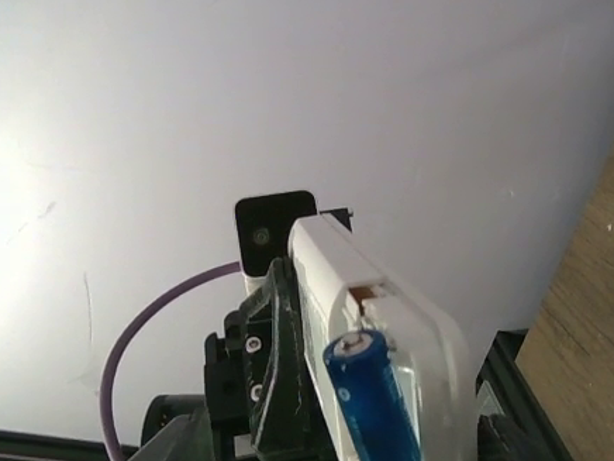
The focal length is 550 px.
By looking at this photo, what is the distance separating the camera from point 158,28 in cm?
56.3

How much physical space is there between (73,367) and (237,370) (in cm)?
57.0

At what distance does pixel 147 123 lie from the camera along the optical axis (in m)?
0.603

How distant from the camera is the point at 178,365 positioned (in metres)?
0.741

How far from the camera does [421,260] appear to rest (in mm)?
671

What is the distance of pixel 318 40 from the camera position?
56.6cm

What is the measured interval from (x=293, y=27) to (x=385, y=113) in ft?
0.425

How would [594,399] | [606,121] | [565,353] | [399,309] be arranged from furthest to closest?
[606,121]
[565,353]
[594,399]
[399,309]

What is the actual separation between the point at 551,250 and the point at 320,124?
1.078 feet

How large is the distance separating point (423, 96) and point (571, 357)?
1.032ft

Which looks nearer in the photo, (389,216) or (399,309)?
(399,309)

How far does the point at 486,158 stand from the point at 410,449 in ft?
1.882

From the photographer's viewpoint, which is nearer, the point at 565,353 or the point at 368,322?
the point at 368,322

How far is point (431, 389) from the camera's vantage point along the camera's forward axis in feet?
0.269

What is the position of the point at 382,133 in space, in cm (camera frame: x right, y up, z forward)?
(8.4, 10.7, 60.5)

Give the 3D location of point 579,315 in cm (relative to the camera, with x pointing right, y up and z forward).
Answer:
(28.0, -8.7, 53.8)

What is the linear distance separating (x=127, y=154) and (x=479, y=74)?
1.278ft

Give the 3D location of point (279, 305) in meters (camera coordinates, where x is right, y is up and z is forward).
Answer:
(-0.008, -0.024, 0.178)

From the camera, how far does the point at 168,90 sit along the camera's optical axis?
23.17 inches

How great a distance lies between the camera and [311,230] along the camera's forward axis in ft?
0.572

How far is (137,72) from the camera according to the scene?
581 millimetres

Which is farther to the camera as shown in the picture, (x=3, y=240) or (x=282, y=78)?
(x=3, y=240)

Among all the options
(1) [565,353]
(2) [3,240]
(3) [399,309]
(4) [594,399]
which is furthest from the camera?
(2) [3,240]
